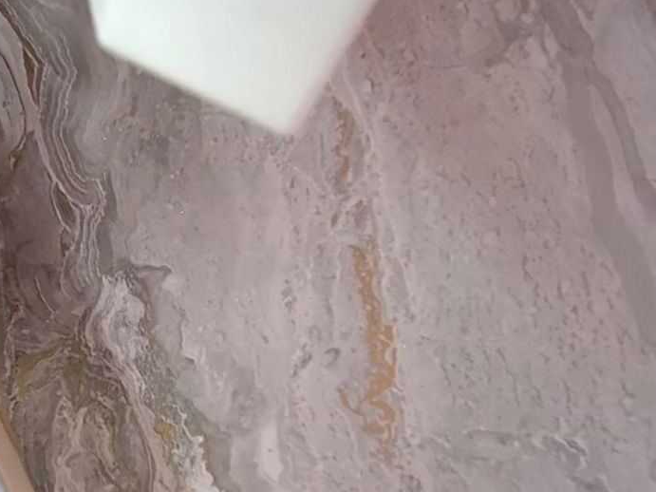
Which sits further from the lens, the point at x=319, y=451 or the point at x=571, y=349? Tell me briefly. The point at x=571, y=349 is more distant.
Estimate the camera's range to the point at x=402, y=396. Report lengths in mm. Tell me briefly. About 235mm.
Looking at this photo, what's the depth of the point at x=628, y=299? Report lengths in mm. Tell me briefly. Depth: 278mm.
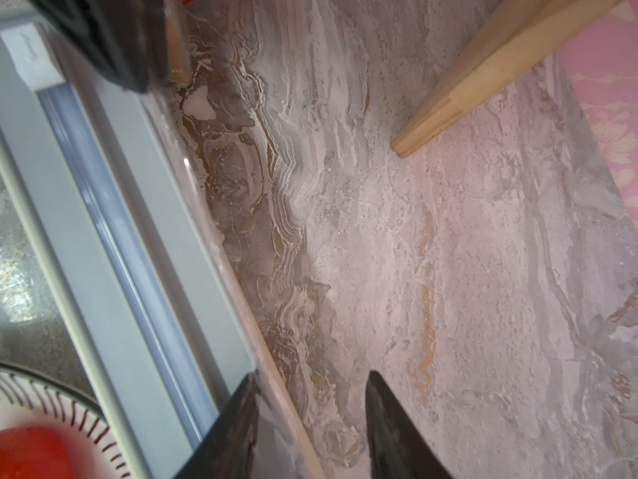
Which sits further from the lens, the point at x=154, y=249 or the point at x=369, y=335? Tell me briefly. The point at x=369, y=335 is more distant.
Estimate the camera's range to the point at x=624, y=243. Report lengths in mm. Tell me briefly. About 246mm.
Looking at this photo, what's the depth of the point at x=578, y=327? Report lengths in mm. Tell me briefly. Depth: 222mm.
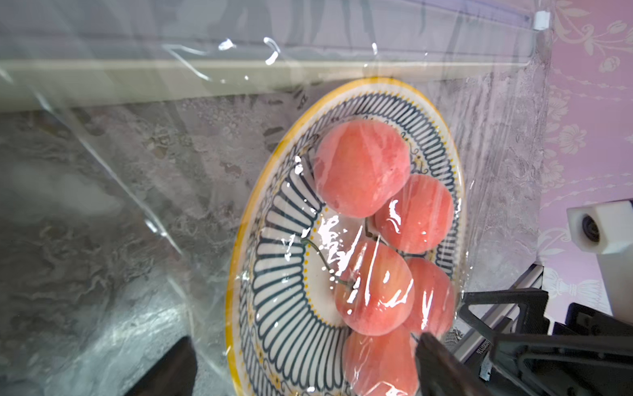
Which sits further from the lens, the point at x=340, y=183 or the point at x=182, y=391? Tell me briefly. The point at x=340, y=183 is more distant.
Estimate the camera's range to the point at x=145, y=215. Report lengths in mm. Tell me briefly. About 114mm.
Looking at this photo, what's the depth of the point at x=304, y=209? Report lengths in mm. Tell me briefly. Depth: 157mm.
